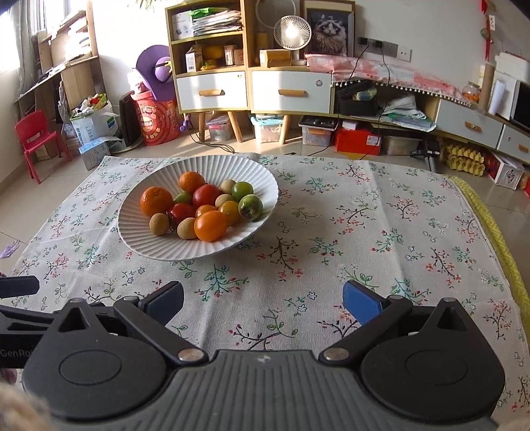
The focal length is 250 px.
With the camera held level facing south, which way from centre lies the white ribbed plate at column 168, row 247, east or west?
east
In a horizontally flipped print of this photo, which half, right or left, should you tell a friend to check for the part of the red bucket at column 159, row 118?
right
